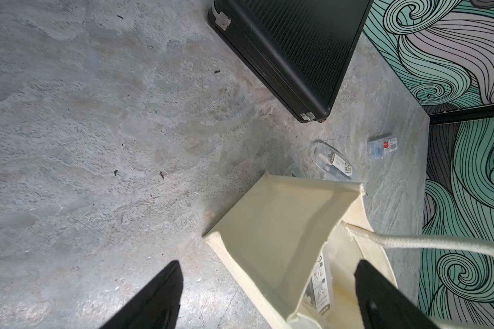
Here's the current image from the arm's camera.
In 3D, how far are the fingertips from the black briefcase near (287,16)?
Options: 7.4 cm | 3.8 cm | 28.4 cm | 14.5 cm
28.4 cm
How much farther forward along the approach axis is the canvas bag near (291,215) than the fingertips?
Options: 19.9 cm | 9.6 cm | 4.6 cm | 41.2 cm
9.6 cm
In which direction and by how much should the end effector translate sideways to align with the canvas bag?
Options: 2.3 cm to the left | 2.3 cm to the right
2.3 cm to the right
